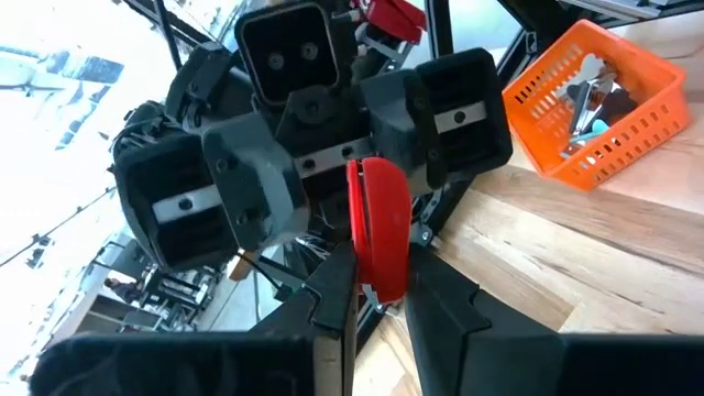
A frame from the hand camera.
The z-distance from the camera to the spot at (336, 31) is 18.5cm.
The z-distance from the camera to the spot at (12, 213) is 313.8cm.
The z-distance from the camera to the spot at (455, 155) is 19.4cm.
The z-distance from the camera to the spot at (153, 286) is 340.8cm.
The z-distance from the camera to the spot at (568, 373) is 3.6cm.
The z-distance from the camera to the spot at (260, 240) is 16.2cm.
